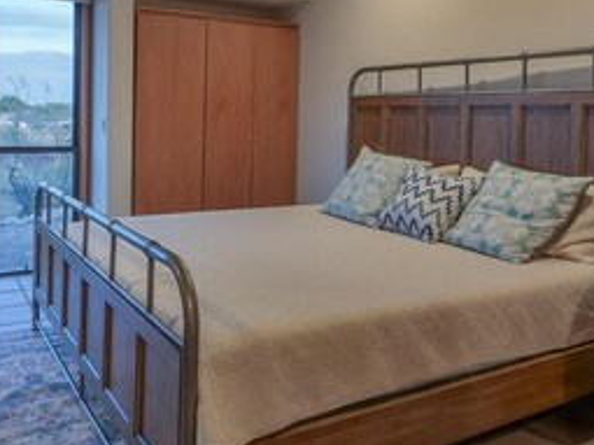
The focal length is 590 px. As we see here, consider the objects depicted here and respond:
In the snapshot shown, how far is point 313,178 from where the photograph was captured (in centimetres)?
491

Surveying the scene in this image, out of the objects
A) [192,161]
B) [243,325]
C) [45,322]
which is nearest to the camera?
[243,325]

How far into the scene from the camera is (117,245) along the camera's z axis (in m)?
2.28

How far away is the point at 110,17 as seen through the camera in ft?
12.8

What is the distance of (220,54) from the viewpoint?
176 inches

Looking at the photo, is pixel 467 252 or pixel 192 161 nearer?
pixel 467 252

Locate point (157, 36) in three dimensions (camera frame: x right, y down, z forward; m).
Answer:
(-1.05, -1.39, 4.14)

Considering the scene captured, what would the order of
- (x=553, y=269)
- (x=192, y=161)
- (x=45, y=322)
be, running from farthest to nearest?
1. (x=192, y=161)
2. (x=45, y=322)
3. (x=553, y=269)

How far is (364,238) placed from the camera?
10.1 feet

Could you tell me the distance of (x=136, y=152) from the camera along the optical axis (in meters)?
4.24

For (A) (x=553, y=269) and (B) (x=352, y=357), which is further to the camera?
(A) (x=553, y=269)

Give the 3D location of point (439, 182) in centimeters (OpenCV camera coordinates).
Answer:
(71, -23, 314)

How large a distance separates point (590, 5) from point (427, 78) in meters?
1.07

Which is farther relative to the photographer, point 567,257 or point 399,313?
point 567,257

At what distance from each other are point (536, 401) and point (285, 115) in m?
3.07

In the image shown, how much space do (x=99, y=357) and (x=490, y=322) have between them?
4.71ft

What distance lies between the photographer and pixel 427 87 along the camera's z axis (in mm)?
3813

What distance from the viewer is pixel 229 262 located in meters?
2.45

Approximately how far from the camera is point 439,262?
2.63 metres

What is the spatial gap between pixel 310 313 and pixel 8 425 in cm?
143

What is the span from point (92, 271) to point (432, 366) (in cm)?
128

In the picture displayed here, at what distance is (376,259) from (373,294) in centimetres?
51

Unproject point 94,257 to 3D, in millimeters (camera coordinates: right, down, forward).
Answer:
(-837, 131, 2381)
